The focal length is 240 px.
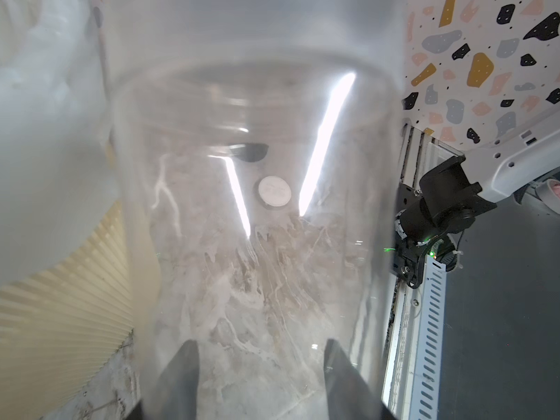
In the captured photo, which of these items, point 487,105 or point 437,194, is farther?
point 487,105

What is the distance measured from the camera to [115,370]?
0.259 m

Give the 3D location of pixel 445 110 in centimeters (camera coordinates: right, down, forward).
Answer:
(38.9, -21.9, 59.9)

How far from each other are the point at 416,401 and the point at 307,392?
0.604 feet

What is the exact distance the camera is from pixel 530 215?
1.983 ft

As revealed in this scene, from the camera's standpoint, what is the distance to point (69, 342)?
16.3 centimetres

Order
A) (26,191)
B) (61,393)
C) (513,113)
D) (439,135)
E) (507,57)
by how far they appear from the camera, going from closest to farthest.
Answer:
(26,191)
(61,393)
(507,57)
(513,113)
(439,135)

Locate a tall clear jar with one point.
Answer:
(259, 218)

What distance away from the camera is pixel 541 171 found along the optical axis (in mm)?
306

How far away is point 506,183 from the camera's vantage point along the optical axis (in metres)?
0.319

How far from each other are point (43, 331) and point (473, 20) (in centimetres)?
74.1

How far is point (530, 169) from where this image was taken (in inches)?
12.04

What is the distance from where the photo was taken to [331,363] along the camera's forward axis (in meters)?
0.080

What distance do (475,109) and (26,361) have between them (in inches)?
31.35

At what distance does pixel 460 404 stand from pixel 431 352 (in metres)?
0.066

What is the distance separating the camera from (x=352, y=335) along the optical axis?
356 mm

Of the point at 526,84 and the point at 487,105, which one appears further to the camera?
the point at 487,105

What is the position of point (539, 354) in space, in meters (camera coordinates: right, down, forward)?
(0.436, 0.229, 0.423)
